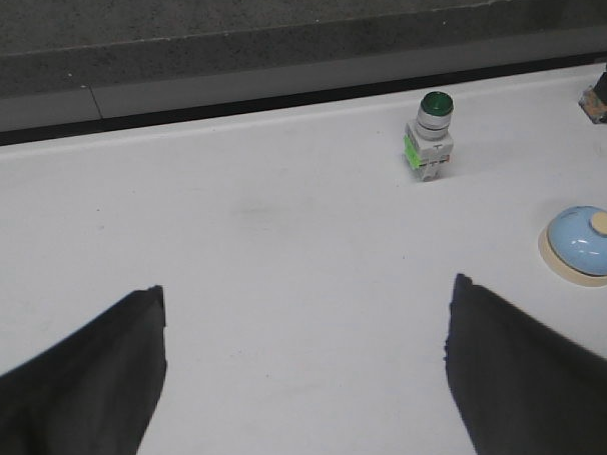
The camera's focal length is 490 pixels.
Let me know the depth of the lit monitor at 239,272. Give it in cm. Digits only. Lit monitor not visible.
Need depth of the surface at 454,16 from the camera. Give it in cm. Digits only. 44
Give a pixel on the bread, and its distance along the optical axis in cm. Bread not found.
